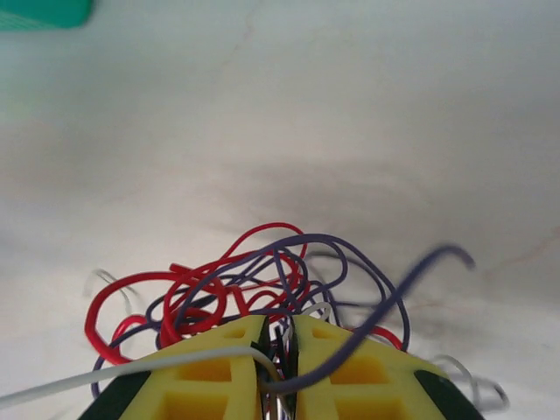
(1) What is the forward (approach-axis) distance from the jaw tips to the teal basket at (20, 15)?
Solution: 15.4 centimeters
(2) Which way, up or down in the wrist camera picture, should the jaws move so they point straight at the teal basket at (20, 15)?
Solution: Up
(3) Which side would I find the teal basket at (20, 15) on relative to my fingers, left or right?
Solution: Left
